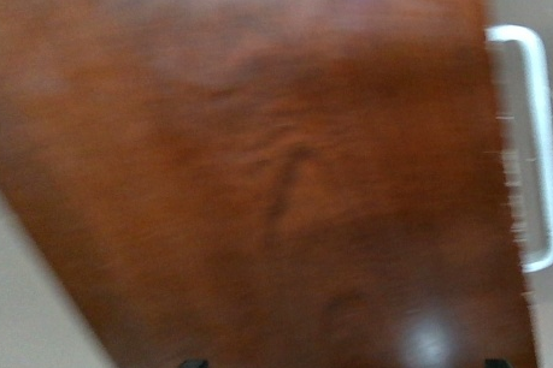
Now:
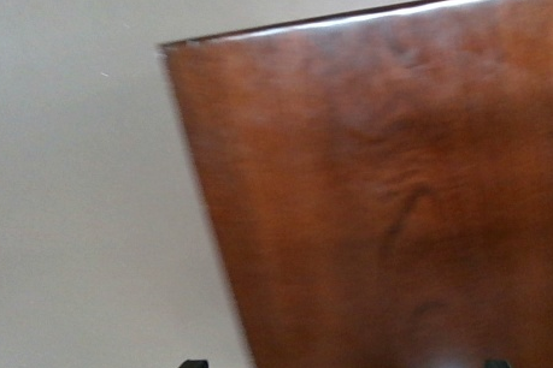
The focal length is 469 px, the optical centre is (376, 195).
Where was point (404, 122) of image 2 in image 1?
[256, 60]
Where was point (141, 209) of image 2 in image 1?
[2, 224]
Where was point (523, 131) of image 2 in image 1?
[421, 52]
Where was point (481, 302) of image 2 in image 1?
[406, 284]
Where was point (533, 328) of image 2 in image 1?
[474, 305]
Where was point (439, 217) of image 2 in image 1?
[331, 185]
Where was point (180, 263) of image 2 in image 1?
hidden
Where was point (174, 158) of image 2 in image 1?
hidden
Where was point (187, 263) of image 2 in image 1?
hidden
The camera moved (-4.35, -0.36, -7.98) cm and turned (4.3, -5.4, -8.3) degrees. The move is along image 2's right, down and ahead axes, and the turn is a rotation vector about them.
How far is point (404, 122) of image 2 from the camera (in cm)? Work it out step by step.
Match in image 1: (256, 60)
Lens distortion: small
Without the rotation = (256, 60) rotated by (-4.3, 5.4, 8.3) degrees = (321, 87)
Parallax in x = 321 − 404 = -83 px
Pixels from centre = 321 − 376 = -55 px
Depth = (focal length × move right − pixels from centre × move ahead) / parallax = (469 × (-4.35) − (-55) × (-7.98)) / (-83) = (-2040.15 − 438.9) / (-83) = -2479.05 / (-83) = 29.9 cm
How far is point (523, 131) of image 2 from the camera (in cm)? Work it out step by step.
Match in image 1: (421, 52)
Lens distortion: small
Without the rotation = (421, 52) rotated by (-4.3, 5.4, 8.3) degrees = (482, 99)
Parallax in x = 482 − 523 = -41 px
Pixels from centre = 482 − 376 = 106 px
Depth = (focal length × move right − pixels from centre × move ahead) / parallax = (469 × (-4.35) − 106 × (-7.98)) / (-41) = (-2040.15 − (-845.88)) / (-41) = -1194.27 / (-41) = 29.1 cm
